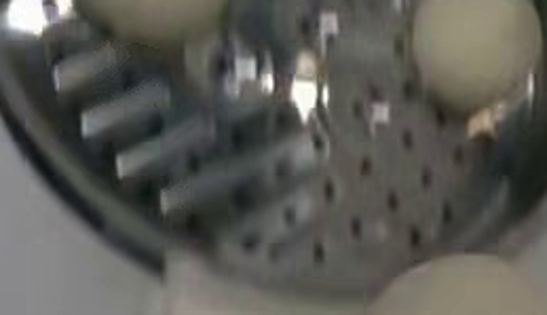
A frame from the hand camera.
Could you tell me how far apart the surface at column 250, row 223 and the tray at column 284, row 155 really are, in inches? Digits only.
1.5
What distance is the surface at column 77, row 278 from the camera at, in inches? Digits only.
18.4
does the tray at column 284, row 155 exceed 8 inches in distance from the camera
Yes.
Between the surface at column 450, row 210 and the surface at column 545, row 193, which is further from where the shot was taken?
surface at column 450, row 210
